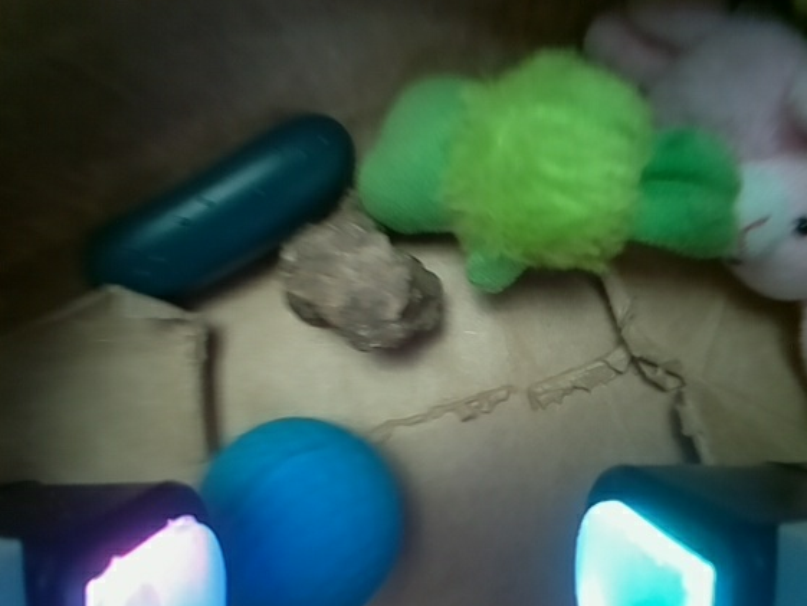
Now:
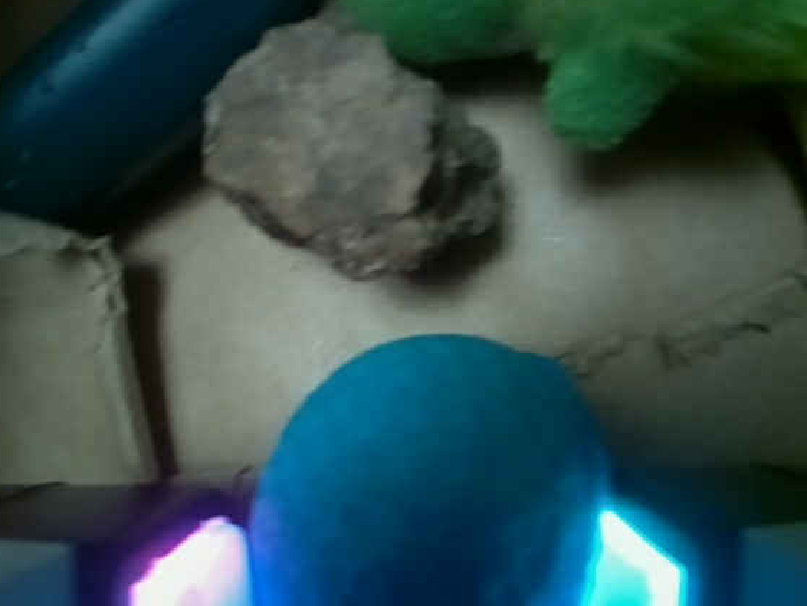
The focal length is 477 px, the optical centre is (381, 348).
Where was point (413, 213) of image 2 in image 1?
[397, 320]
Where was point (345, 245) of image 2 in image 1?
[361, 333]
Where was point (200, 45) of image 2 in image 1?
[277, 209]
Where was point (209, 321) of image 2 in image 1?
[255, 369]
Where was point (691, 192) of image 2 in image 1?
[547, 311]
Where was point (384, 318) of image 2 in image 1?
[369, 374]
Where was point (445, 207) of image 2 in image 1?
[413, 317]
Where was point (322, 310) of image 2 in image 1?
[331, 366]
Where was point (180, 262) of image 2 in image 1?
[237, 330]
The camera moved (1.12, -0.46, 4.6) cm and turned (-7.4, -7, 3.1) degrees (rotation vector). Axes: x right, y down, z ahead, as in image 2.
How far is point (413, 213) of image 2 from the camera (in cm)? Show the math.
Match in image 1: (397, 320)
Lens distortion: small
With the camera's turn undone = (397, 320) rotated by (7.4, 7, -3.1) degrees = (453, 254)
Disparity in y = 254 - 213 = 41 px
Pixels from centre = 254 - 348 = -94 px
Depth = (focal length * move down - pixels from centre * move ahead) / disparity = (477 * (-0.46) - (-94) * 4.6) / 41 = (-219.42 - (-432.4)) / 41 = 212.98 / 41 = 5.2 cm
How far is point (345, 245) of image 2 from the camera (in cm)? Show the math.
Match in image 1: (361, 333)
Lens distortion: small
With the camera's turn undone = (361, 333) rotated by (7.4, 7, -3.1) degrees = (417, 270)
Disparity in x = 417 - 345 = 72 px
Pixels from centre = 417 - 381 = 36 px
Depth = (focal length * move right - pixels from centre * move ahead) / disparity = (477 * 1.12 - 36 * 4.6) / 72 = (534.24 - 165.6) / 72 = 368.64 / 72 = 5.1 cm
